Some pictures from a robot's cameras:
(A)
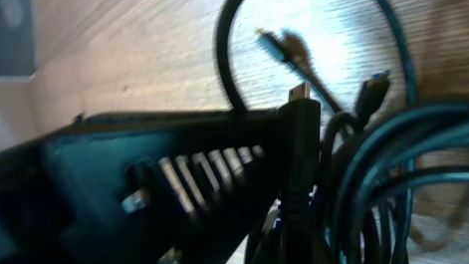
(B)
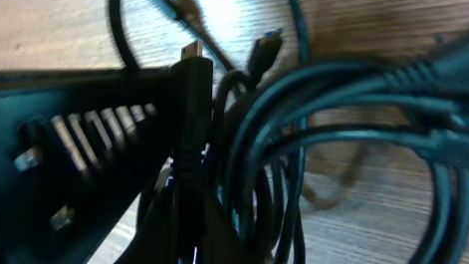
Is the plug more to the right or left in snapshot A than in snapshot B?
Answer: right
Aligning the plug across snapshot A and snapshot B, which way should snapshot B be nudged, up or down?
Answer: down
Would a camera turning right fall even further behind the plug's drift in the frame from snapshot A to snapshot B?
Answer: yes
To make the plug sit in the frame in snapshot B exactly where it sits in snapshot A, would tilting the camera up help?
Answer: yes
